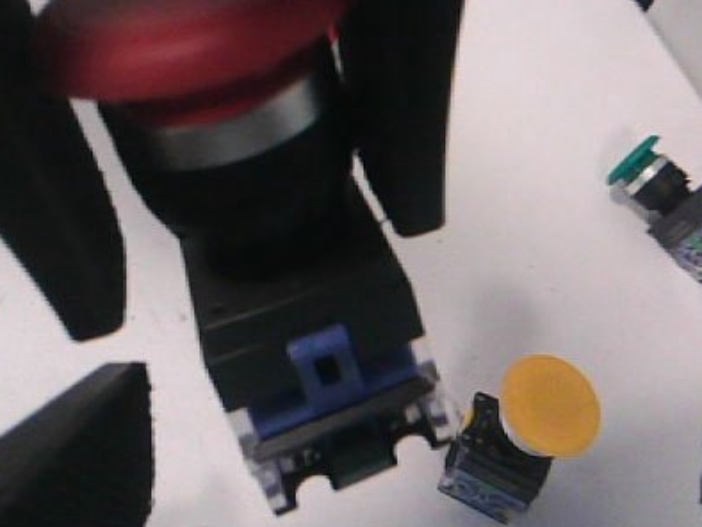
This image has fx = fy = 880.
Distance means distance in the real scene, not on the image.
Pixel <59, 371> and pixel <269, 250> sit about 27.7 cm from each other.
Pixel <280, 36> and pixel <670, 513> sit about 36.6 cm from each other.
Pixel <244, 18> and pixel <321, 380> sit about 4.8 cm from each other.
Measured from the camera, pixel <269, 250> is 10.8 cm away.
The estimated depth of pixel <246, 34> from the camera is 8.4 cm.
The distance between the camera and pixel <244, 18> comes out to 8.4 cm.
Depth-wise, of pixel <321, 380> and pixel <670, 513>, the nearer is pixel <321, 380>.
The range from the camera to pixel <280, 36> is 8.5 cm.
